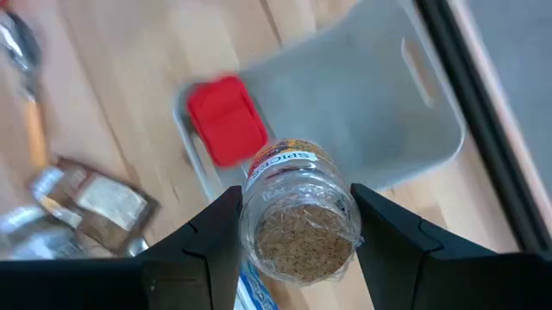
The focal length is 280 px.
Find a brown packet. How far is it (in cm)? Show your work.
Pixel: (102, 207)
Opposite edges: (44, 170), (141, 230)
Span in the image = √((141 − 44)² + (230 − 170)²) = 114 px
True span ≈ 11.5 cm
Depth = focal length × true span ÷ span in the image = 280 × 11.5 ÷ 114 = 28.2 cm
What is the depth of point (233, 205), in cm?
8.6
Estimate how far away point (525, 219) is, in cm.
25.9
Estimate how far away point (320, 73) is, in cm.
28.9
